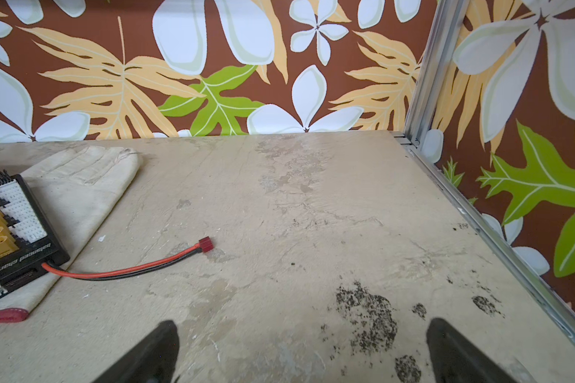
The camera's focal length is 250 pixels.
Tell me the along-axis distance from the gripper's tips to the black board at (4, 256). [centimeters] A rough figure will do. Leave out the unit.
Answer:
11
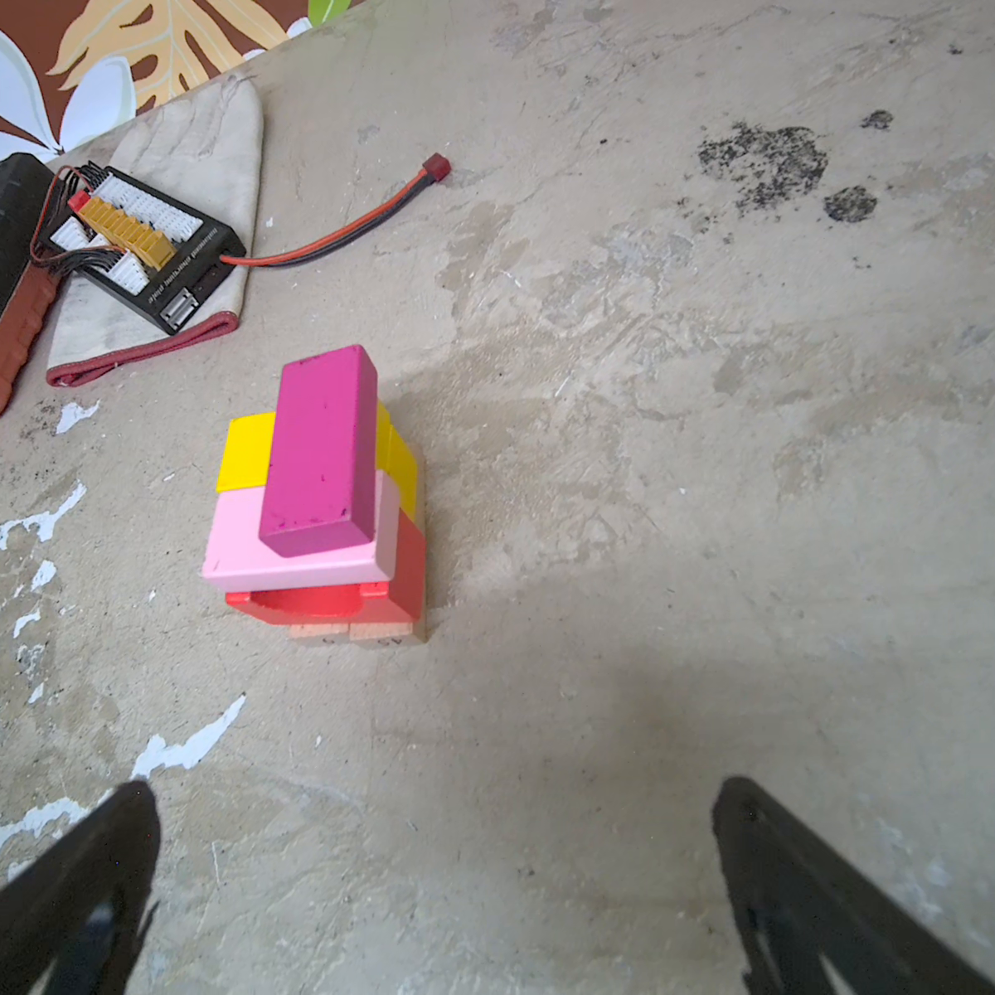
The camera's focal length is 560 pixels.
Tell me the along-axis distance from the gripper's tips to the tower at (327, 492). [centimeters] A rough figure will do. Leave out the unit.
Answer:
8
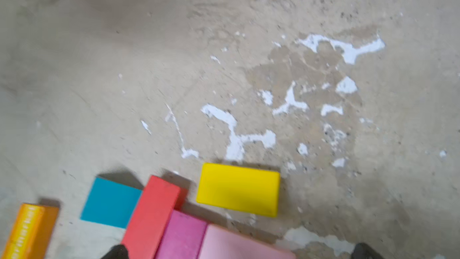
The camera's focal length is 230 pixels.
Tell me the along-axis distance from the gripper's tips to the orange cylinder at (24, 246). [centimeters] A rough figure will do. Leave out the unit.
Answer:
6
